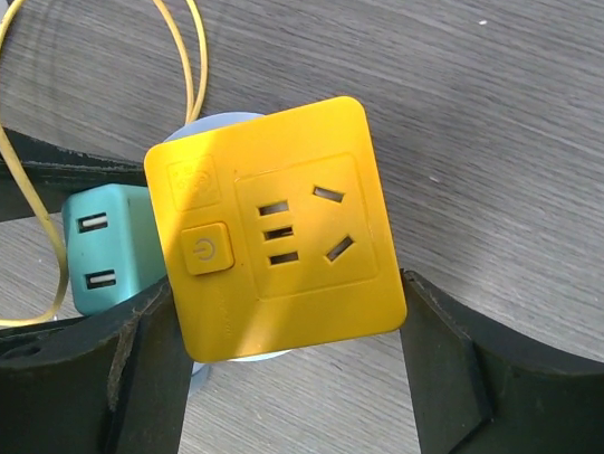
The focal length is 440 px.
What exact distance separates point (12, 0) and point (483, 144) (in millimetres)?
245

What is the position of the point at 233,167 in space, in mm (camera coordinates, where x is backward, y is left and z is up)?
(-110, 17, 15)

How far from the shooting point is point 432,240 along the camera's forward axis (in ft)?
0.606

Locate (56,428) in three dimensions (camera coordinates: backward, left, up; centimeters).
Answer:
(-6.2, 3.5, -2.9)

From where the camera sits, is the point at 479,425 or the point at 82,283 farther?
the point at 82,283

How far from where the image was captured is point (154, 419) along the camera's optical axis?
0.100m

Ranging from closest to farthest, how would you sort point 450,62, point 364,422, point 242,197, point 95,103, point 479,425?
point 479,425
point 242,197
point 450,62
point 364,422
point 95,103

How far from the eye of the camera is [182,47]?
0.673 feet

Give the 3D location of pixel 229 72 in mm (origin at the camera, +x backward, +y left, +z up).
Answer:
(-201, 33, 71)

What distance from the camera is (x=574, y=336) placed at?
0.569 feet

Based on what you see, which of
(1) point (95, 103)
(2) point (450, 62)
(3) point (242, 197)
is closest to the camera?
(3) point (242, 197)

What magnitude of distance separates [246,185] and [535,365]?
7.4 cm

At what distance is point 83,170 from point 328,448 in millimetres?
163

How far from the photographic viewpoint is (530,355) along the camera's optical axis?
0.075m

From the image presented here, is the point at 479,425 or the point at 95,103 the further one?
the point at 95,103

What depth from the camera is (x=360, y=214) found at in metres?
0.106

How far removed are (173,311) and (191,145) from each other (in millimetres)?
43

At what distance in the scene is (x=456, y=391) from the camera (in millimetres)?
88

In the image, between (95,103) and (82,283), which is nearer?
(82,283)

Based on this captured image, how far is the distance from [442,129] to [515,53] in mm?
39

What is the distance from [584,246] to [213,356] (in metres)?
0.148

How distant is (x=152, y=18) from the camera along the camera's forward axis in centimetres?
20.9

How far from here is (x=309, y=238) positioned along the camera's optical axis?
0.356 ft
